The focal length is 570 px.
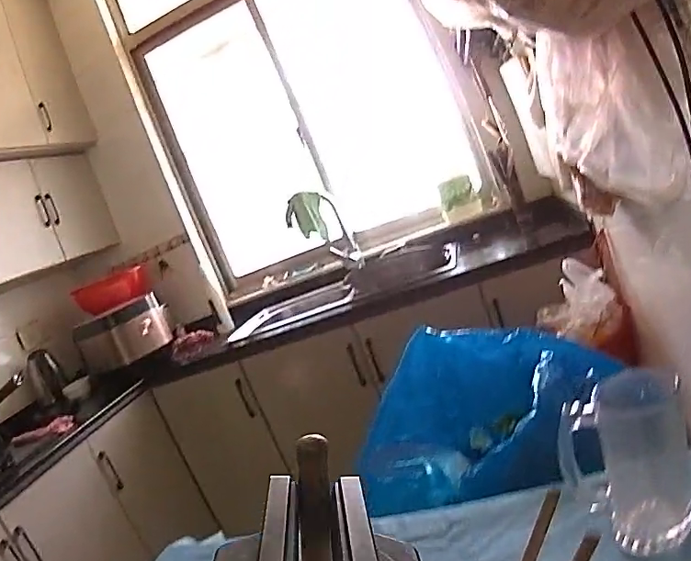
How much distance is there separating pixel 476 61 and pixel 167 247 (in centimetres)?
140.1

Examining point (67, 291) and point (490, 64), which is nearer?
point (490, 64)

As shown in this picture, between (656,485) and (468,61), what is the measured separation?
64.09 inches

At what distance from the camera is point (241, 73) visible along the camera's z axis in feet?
7.067

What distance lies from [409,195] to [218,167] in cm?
78.8

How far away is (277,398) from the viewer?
1.679m

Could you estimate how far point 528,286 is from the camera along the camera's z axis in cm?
146.0

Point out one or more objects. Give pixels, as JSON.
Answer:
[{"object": "clear glass mug", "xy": [638, 465]}]

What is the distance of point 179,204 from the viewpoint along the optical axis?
2213 mm

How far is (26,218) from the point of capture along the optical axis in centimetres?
178.3

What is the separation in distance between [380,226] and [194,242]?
29.44 inches

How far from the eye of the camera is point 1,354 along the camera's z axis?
1.821 meters

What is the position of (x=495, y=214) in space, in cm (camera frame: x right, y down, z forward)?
(53.3, -24.1, 195.2)

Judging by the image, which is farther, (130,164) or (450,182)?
(130,164)

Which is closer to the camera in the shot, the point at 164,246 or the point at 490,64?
the point at 490,64

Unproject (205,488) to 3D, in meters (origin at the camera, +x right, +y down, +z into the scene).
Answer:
(-0.485, 0.721, 1.824)

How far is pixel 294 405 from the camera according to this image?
167.3cm

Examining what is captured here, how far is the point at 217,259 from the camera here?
2339 mm
